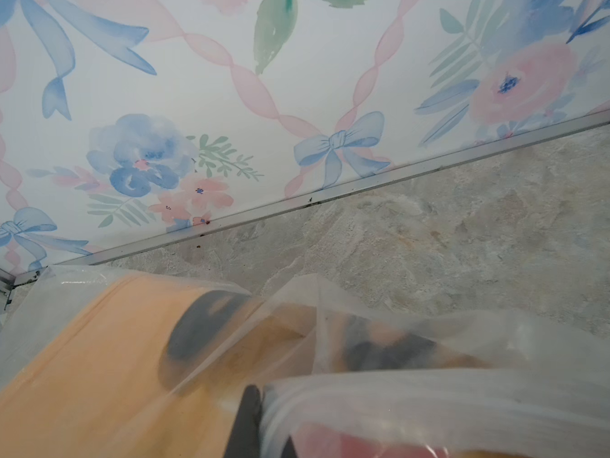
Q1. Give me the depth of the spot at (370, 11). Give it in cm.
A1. 35.9 centimeters

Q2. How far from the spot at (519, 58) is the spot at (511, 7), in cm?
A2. 8.1 centimeters

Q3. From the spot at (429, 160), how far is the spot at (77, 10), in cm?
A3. 52.3 centimeters

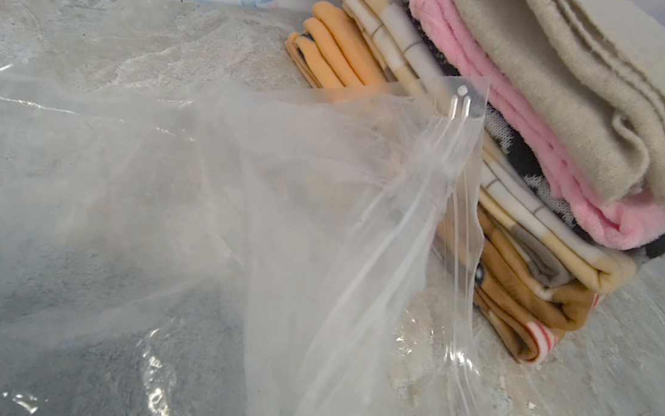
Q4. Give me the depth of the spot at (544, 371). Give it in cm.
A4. 40.1 centimeters

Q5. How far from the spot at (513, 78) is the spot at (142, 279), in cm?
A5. 34.8 centimeters

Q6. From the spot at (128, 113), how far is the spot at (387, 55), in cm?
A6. 29.1 centimeters

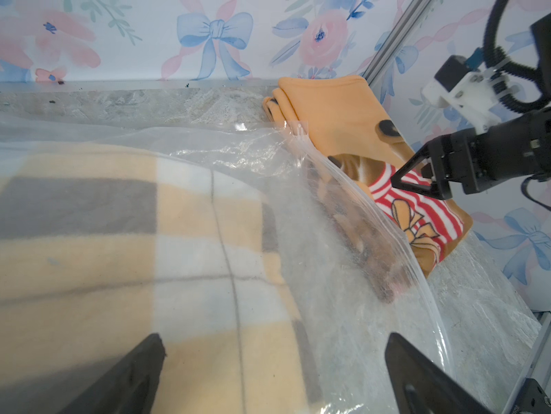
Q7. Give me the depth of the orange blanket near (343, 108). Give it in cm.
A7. 51.6 centimeters

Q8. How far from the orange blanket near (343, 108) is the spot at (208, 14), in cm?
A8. 30.7 centimeters

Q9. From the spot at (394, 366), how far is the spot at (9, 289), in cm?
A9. 19.4 centimeters

